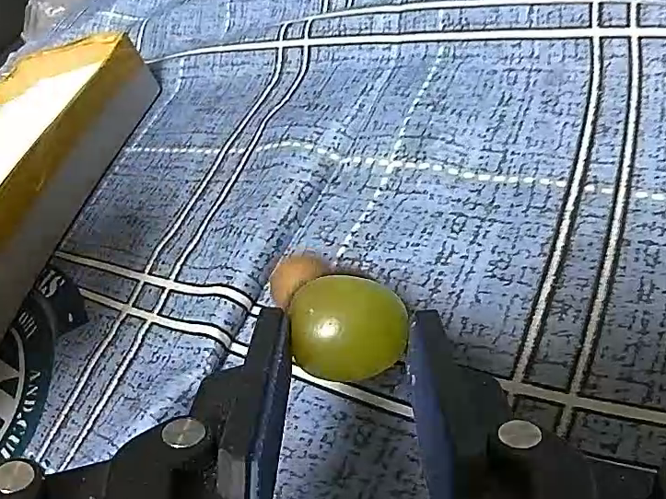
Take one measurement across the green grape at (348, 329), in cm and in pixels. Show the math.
Real span ≈ 2.4 cm
Opposite edges: (348, 274), (348, 382)
Span in the image = 382 − 274 = 108 px
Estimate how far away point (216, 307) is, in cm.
18.7
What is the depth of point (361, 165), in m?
0.21
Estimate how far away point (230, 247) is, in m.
0.20
